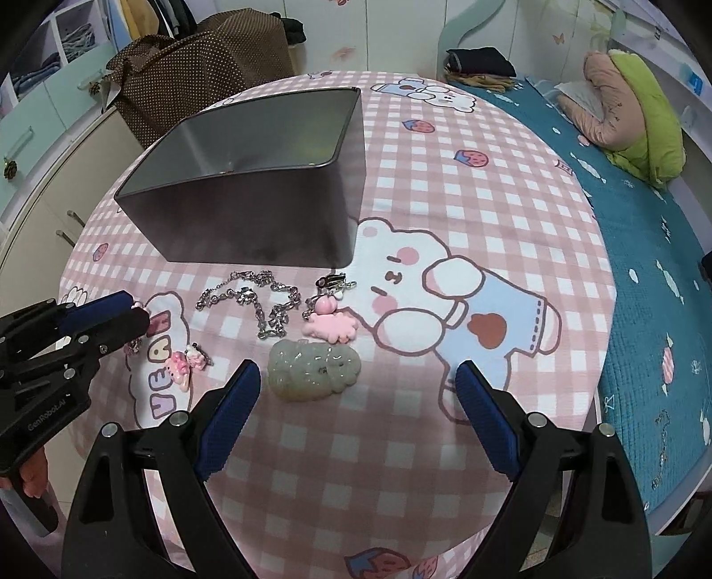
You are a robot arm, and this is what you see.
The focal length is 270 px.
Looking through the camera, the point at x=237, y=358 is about 0.131 meters away.
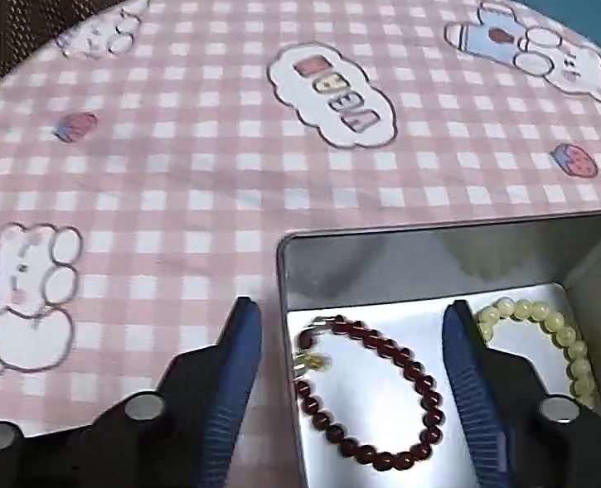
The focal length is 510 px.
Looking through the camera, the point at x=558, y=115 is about 0.298 meters away.
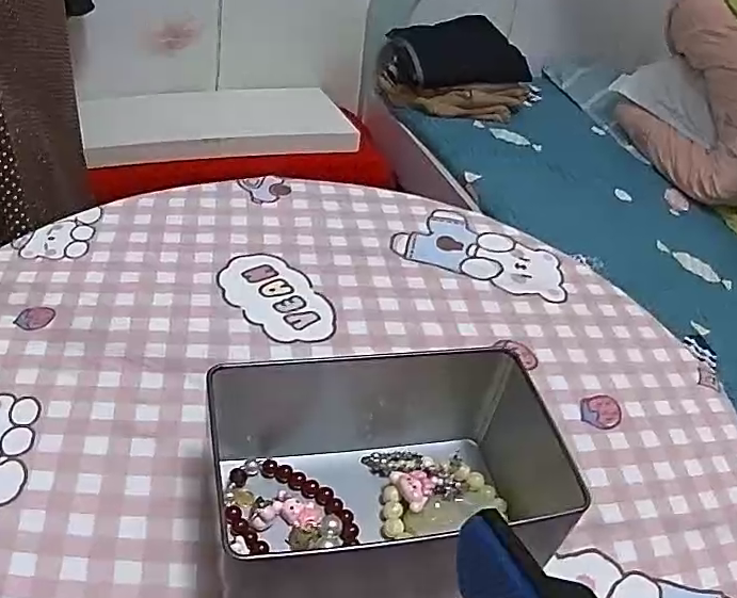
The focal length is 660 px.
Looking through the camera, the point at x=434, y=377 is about 0.304 meters away.
